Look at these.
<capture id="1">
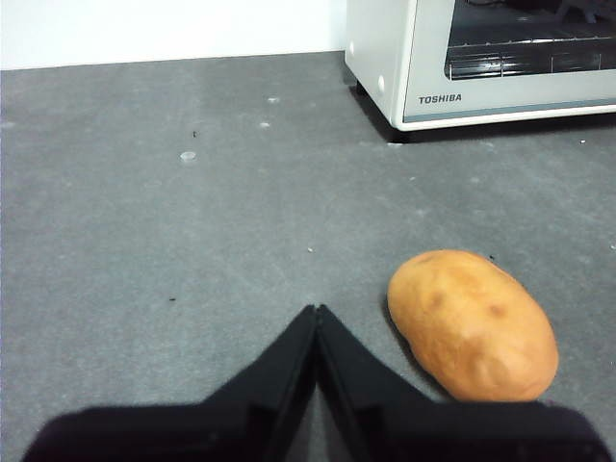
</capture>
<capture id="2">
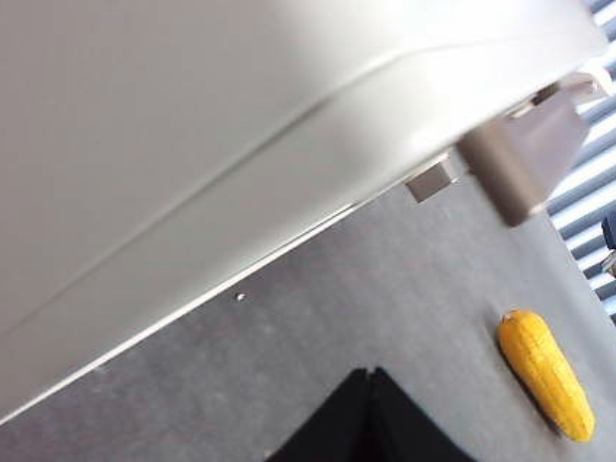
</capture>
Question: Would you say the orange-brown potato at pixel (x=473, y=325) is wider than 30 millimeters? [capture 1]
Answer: Yes

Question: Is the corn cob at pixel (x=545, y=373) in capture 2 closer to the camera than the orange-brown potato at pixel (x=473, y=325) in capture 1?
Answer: No

